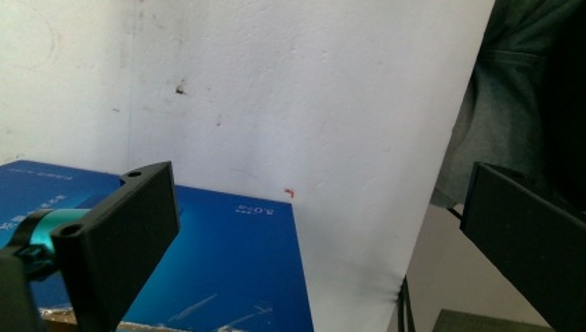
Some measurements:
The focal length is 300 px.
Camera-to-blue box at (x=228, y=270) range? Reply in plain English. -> Depth: 17.5 centimeters.
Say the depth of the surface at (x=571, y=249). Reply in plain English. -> It's about 6.3 centimeters away.
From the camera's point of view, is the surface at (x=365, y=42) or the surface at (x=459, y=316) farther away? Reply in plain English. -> The surface at (x=459, y=316) is further away.
